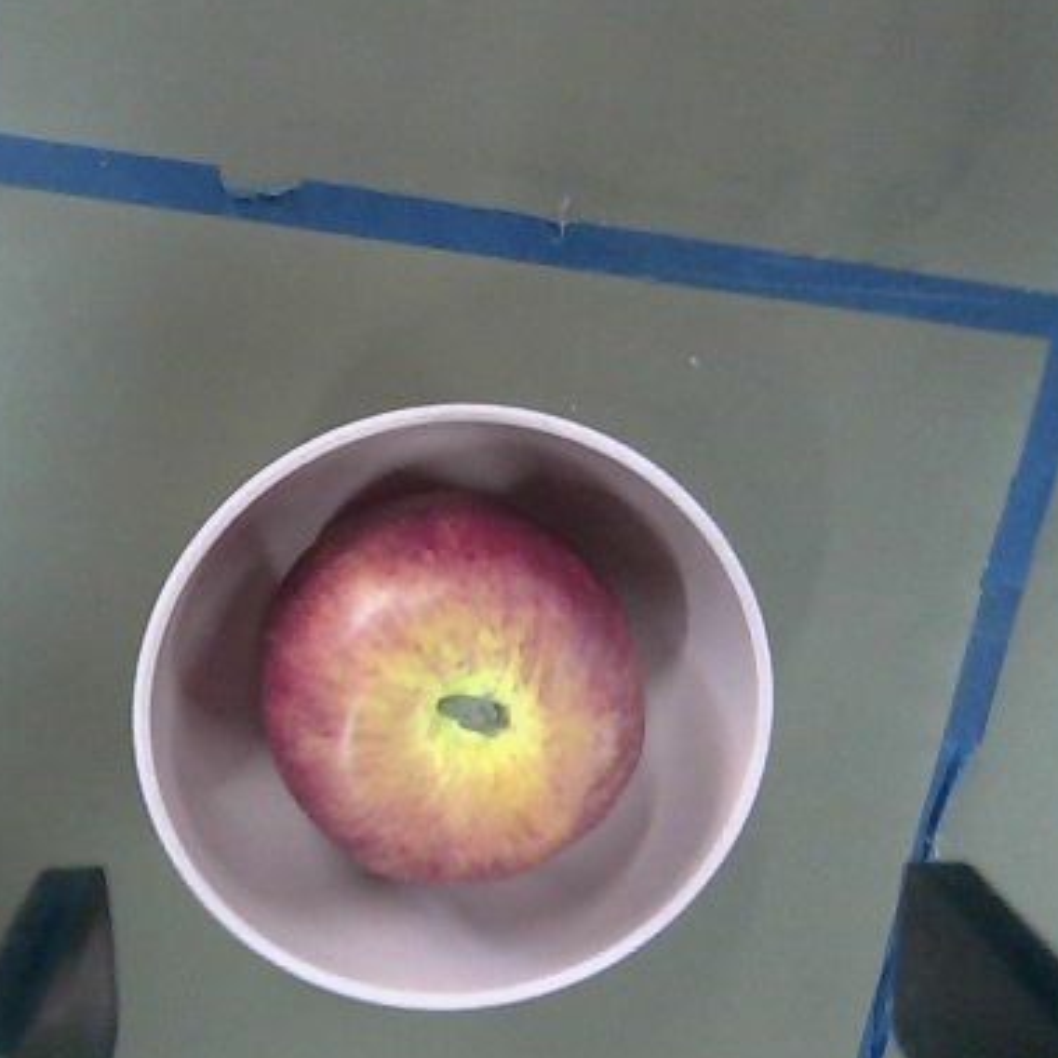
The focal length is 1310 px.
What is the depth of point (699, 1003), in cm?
32.5
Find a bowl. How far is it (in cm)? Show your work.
Position in the image: (411, 944)
Opposite edges: (132, 707), (771, 707)
Apparent size = 771 - 132 = 639 px
True size ~ 11.9 cm
Depth = focal length * true size / apparent size = 1310 * 11.9 / 639 = 24.4 cm
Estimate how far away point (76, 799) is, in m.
0.300
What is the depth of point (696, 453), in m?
0.291
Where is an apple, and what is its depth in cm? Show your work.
Position in the image: (453, 679)
Opposite edges: (397, 502), (503, 875)
Apparent size = sqrt((503 - 397)**2 + (875 - 502)**2) = 388 px
True size ~ 7.1 cm
Depth = focal length * true size / apparent size = 1310 * 7.1 / 388 = 24.0 cm
